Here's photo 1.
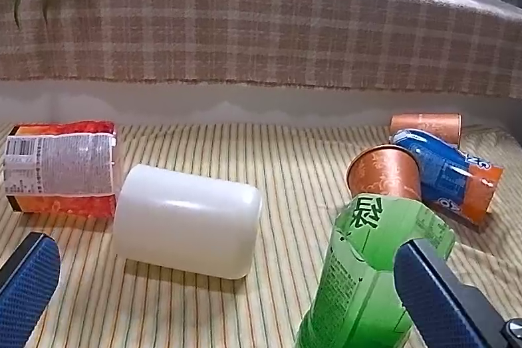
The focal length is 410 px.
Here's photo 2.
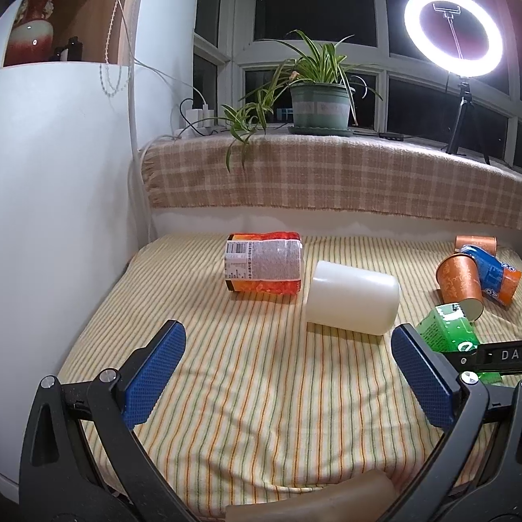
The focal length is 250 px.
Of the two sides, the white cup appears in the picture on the right.
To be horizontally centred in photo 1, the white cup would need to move right.
